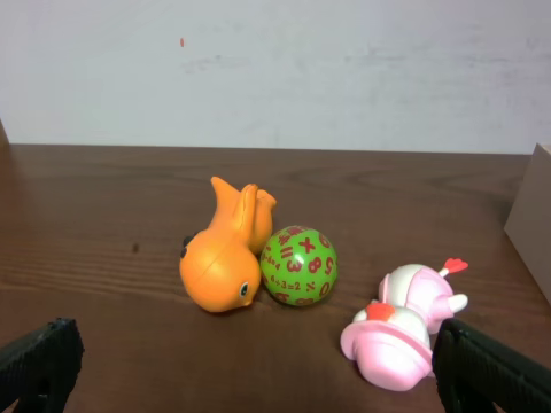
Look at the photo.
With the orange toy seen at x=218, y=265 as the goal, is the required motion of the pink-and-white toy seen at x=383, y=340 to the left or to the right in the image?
left

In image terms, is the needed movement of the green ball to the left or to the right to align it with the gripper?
left

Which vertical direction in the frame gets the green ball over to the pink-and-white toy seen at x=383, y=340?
down

